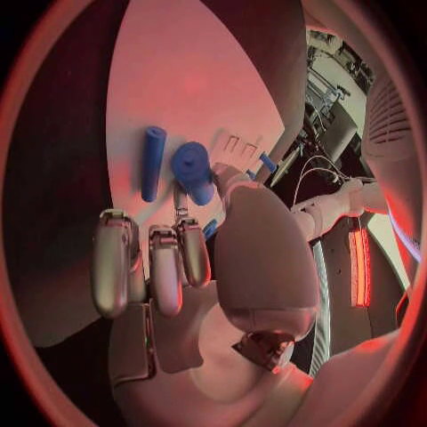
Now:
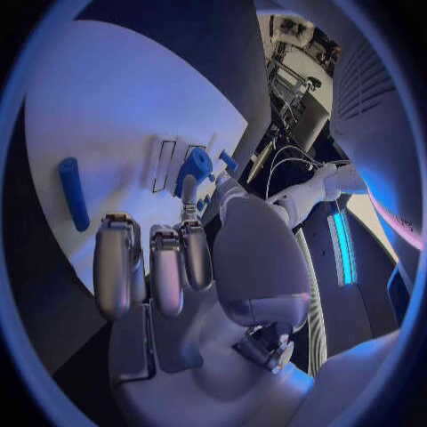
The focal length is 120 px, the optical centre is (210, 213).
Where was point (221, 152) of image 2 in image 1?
[262, 153]
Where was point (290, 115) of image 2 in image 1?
[319, 122]
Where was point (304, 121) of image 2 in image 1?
[333, 131]
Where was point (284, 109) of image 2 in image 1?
[313, 116]
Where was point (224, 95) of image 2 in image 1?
[274, 102]
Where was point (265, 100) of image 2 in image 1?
[301, 108]
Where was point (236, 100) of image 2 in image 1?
[280, 108]
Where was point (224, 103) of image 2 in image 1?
[273, 109]
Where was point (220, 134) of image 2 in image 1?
[264, 137]
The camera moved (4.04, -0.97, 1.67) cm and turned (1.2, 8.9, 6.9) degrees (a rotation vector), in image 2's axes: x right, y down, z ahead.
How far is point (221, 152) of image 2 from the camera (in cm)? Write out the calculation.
Match in image 1: (262, 153)
Lens distortion: too large to triangulate
Estimated depth ~ 24.5 cm
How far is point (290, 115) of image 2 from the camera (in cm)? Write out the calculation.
Match in image 1: (319, 122)
Lens distortion: too large to triangulate
Estimated depth ~ 106.0 cm
